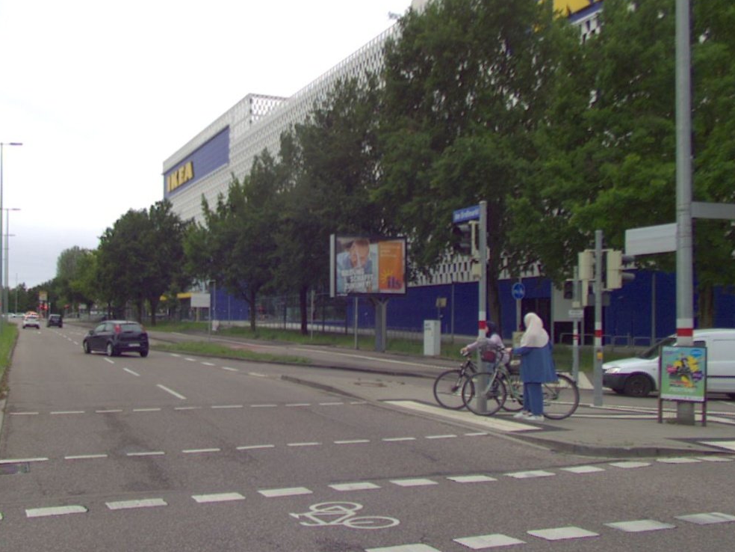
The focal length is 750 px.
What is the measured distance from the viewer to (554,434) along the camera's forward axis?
10840mm

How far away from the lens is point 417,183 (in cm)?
3823

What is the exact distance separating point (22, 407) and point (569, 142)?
77.9ft

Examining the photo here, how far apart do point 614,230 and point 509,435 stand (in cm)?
1980

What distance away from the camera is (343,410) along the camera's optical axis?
1343cm

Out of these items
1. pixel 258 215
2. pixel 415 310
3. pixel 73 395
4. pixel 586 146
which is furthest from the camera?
pixel 415 310

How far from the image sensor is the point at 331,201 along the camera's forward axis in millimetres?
45334

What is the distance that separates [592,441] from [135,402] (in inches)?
316

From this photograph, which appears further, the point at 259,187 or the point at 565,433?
the point at 259,187

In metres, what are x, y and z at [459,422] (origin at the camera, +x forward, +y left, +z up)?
(12.04, -1.38, -2.23)

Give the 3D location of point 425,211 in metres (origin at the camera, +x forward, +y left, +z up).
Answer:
(36.08, -2.55, 2.89)

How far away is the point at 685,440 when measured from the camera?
1103 cm

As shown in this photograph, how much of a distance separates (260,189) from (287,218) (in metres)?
15.1

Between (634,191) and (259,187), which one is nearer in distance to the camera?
(634,191)

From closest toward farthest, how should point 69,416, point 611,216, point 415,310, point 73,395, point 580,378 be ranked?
point 69,416
point 580,378
point 73,395
point 611,216
point 415,310

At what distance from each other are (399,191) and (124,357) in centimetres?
1751

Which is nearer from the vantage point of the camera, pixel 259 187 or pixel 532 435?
pixel 532 435

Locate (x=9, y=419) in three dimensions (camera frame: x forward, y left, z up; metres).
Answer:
(10.74, 5.53, -2.16)

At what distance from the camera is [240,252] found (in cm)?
5707

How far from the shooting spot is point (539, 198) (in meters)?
31.9

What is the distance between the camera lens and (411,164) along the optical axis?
36268 millimetres

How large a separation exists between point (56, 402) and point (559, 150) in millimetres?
23064

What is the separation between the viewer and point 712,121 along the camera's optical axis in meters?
29.2
